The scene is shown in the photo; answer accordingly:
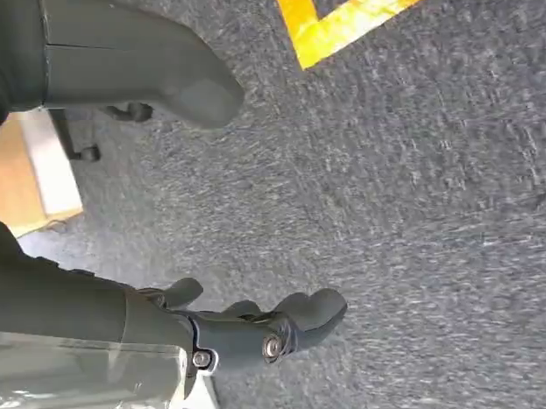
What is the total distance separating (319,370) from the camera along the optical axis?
87.0cm

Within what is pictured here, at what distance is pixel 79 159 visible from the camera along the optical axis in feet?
4.330

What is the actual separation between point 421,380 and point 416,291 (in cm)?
17.7

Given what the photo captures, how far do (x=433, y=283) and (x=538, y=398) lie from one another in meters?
0.218

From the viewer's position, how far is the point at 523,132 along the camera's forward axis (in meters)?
0.552

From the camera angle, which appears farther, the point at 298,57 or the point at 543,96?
the point at 298,57

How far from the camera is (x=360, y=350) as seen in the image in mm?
792

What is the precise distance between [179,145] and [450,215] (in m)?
0.691

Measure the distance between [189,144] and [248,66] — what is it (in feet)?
0.903

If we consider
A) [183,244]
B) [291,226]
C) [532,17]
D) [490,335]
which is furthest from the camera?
[183,244]

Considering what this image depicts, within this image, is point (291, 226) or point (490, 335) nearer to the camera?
point (490, 335)

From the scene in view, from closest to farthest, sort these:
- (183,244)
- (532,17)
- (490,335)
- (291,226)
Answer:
(532,17)
(490,335)
(291,226)
(183,244)

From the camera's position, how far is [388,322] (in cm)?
74.1

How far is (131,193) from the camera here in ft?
4.035

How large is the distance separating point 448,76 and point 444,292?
0.351m

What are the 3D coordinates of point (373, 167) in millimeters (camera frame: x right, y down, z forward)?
(178, -66, 697)

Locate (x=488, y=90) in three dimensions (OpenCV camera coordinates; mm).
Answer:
(306, -163, 566)

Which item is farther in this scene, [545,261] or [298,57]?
[298,57]

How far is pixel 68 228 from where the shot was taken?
1613 mm

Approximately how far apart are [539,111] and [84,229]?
1520 mm

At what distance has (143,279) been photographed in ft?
4.220

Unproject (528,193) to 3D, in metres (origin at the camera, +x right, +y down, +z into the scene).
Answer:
(0.360, -0.015, 0.564)

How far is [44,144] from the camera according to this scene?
4.669ft
